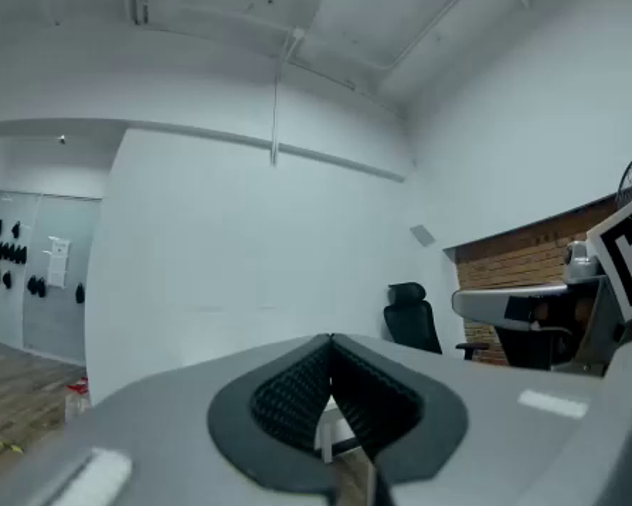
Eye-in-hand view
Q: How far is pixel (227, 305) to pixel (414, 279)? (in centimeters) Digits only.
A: 145.9
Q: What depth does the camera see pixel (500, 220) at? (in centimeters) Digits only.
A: 127.3
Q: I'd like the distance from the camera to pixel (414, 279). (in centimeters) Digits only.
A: 173.4
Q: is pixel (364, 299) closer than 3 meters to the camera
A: yes
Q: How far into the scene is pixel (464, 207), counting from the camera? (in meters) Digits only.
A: 1.552
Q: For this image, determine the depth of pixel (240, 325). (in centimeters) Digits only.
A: 113.8
